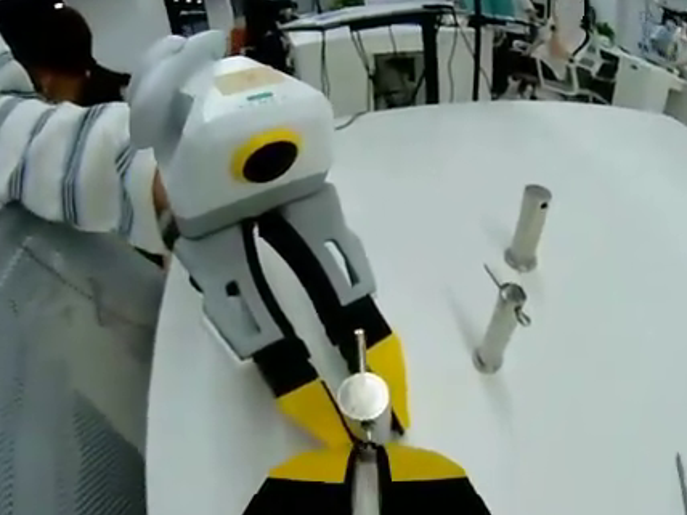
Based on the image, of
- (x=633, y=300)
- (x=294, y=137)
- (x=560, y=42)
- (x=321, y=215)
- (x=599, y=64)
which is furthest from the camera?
(x=599, y=64)

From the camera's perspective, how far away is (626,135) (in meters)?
0.421

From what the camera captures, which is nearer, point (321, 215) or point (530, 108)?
point (321, 215)

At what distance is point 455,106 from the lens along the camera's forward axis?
50.0 cm

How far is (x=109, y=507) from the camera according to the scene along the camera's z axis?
13.5 cm

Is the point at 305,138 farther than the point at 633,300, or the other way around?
the point at 633,300

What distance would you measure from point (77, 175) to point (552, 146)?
510mm

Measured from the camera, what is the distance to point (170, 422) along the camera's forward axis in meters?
0.176

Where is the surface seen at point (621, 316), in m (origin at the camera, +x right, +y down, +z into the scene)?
(0.201, 0.037, 0.183)

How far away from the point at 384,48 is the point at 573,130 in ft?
5.296

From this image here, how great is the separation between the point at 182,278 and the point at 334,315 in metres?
0.181

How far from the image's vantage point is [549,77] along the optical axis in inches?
72.02

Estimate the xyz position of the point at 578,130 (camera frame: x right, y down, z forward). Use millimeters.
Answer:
(369, -216, 422)

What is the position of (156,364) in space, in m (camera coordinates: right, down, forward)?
(-0.136, 0.073, 0.210)

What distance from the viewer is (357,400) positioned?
4.43 inches

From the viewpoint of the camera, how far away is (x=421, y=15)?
0.481 metres

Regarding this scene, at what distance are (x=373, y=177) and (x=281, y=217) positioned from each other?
0.207 m

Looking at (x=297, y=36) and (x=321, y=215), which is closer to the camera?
(x=321, y=215)

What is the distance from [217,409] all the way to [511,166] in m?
0.368

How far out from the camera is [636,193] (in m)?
0.292

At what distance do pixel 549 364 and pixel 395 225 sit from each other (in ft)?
0.544

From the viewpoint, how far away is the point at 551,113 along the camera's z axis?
18.95 inches

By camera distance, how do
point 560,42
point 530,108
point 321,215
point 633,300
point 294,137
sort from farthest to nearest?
point 560,42 > point 530,108 > point 633,300 > point 321,215 > point 294,137
